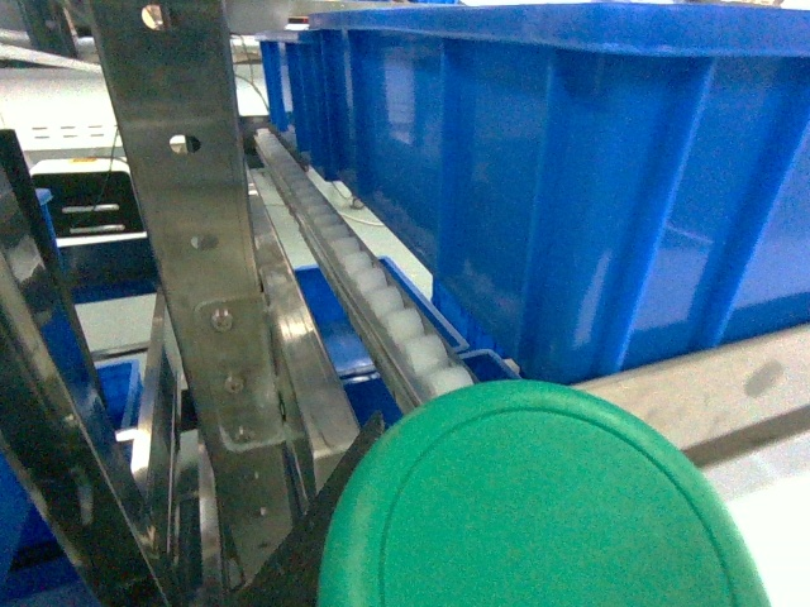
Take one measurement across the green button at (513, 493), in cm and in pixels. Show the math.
Physical span ≈ 5.1 cm
Endpoints: (342, 493), (716, 493)
Apparent span = 716 - 342 = 374 px
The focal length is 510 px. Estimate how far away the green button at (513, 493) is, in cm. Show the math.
Distance = focal length * physical span / apparent span = 510 * 5.1 / 374 = 7.0 cm
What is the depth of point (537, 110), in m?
0.21
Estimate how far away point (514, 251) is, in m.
0.25
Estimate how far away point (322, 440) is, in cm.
22.3
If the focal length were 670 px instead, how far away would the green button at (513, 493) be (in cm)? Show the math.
Distance = focal length * physical span / apparent span = 670 * 5.1 / 374 = 9.1 cm
